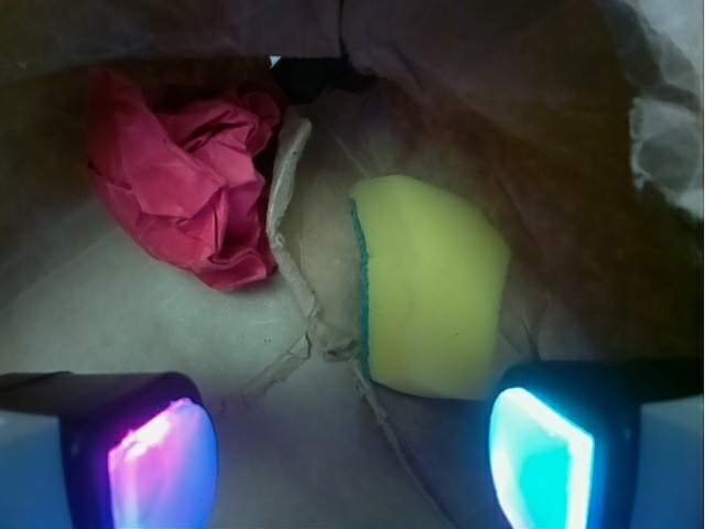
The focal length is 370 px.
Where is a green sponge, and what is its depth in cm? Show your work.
Location: (434, 256)
Opposite edges: (427, 184), (442, 396)
Apparent span = sqrt((442 - 427)**2 + (396 - 184)**2) = 213 px
Actual span ~ 5.7 cm
Distance from the camera = focal length * actual span / apparent span = 370 * 5.7 / 213 = 9.9 cm
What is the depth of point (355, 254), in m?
0.116
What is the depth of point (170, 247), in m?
0.081
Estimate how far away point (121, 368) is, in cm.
10.3
